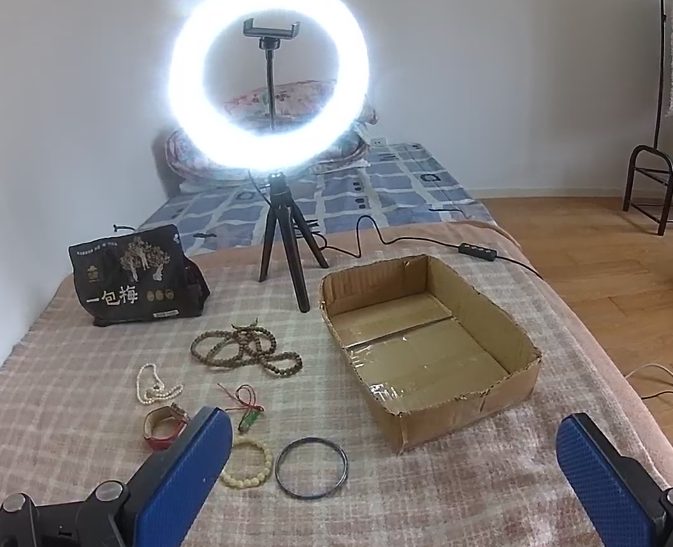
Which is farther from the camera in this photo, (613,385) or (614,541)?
(613,385)

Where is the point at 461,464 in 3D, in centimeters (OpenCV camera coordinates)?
(10.9, 17.2, 31.0)

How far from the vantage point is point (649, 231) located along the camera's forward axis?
1.392 metres

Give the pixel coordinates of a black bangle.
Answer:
(313,470)

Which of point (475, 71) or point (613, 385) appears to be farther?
point (475, 71)

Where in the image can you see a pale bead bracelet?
[246, 463]

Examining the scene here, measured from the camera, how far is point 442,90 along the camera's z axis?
5.375 feet

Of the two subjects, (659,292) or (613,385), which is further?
(659,292)

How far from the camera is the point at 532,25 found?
1.423 meters

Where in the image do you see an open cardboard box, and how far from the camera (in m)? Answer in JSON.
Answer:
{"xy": [515, 382], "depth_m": 0.324}

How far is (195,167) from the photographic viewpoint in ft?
4.257

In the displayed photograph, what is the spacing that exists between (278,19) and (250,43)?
52.04 inches

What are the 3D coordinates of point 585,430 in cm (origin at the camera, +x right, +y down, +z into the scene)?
(6.3, 4.0, 8.0)

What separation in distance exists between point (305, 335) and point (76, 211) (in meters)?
0.737

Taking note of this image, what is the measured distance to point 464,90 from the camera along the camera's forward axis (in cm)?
163.3

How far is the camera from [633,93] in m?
1.503

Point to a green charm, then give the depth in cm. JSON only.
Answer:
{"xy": [245, 405], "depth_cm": 41.4}

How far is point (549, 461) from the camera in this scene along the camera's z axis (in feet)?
0.952

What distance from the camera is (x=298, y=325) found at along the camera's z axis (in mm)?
543

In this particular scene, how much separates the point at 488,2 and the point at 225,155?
1629 millimetres

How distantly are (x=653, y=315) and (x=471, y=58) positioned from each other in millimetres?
1351
